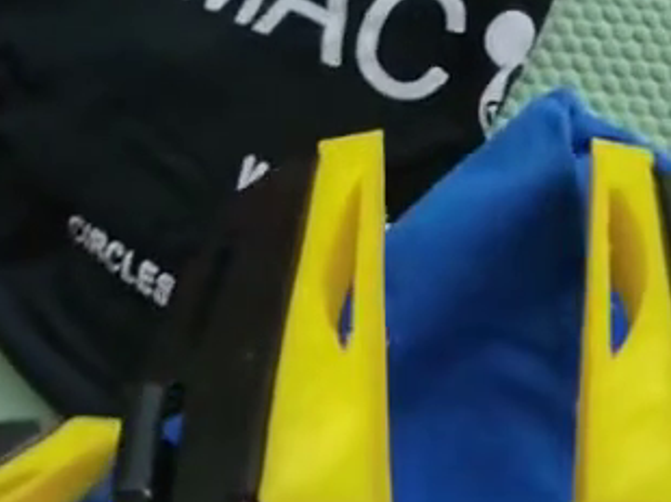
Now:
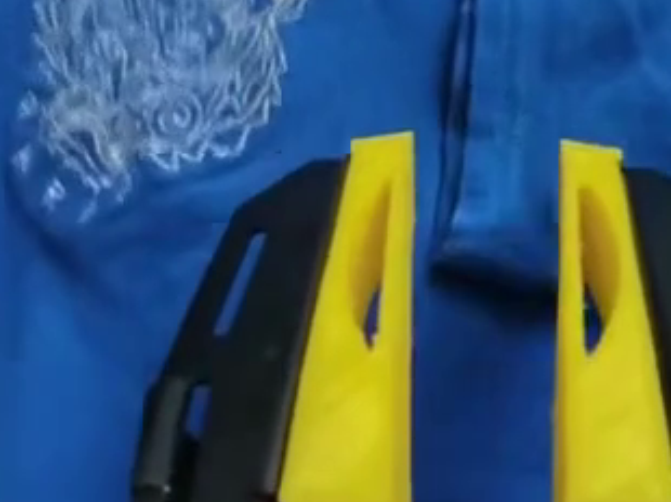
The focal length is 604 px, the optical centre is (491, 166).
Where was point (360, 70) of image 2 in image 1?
out of view
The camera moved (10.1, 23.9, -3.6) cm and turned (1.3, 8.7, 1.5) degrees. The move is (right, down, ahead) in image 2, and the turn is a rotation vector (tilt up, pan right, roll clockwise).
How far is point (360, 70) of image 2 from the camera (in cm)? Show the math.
Match in image 1: out of view, so can't triangulate
Depth: about 21.9 cm
